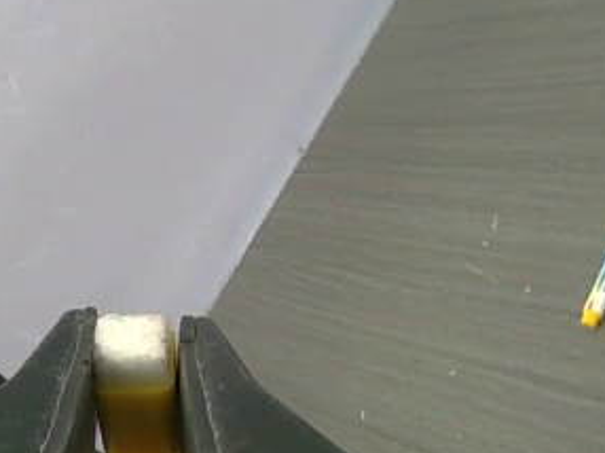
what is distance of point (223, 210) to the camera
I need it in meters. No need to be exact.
0.85 m
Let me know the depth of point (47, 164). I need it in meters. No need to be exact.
0.71 m
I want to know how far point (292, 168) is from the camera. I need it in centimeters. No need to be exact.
86 cm
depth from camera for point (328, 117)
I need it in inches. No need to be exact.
32 in
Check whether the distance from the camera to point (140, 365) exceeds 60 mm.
Yes
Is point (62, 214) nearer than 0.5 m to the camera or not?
No
